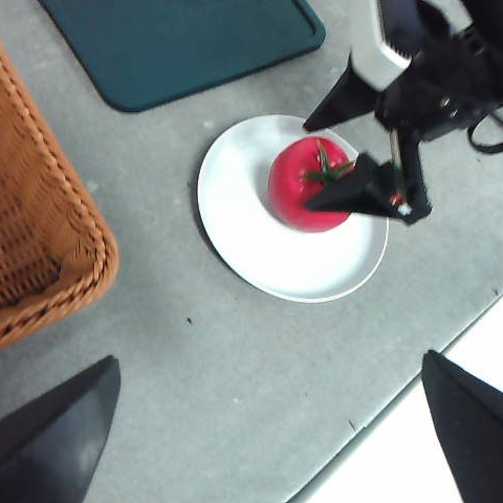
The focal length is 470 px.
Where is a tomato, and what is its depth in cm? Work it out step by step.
Location: (299, 177)
Edges: (306, 231), (313, 136)
Size in pixels = √((313 − 306)² + (231 − 136)²) = 95 px
Real size ≈ 8.3 cm
Depth = focal length × real size / size in pixels = 470 × 8.3 / 95 = 41.1 cm
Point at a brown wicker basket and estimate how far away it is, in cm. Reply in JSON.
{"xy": [24, 254], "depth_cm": 35.2}
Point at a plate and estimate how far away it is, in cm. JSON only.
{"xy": [299, 266], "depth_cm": 43.1}
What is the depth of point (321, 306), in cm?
42.8
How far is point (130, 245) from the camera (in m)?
0.390
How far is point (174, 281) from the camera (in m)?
0.392
